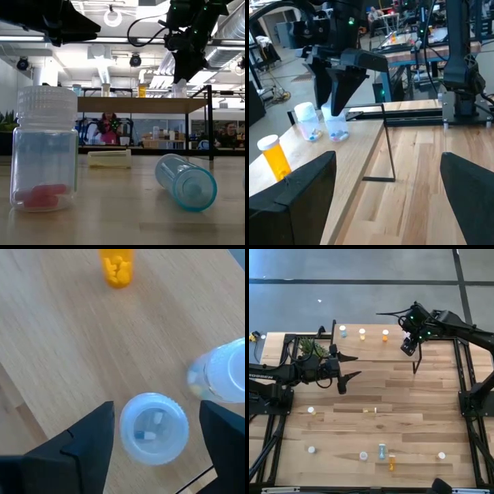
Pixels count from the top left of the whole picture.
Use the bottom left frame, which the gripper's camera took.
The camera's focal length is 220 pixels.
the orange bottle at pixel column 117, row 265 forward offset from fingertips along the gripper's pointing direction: 3 in
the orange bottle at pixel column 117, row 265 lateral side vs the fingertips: left
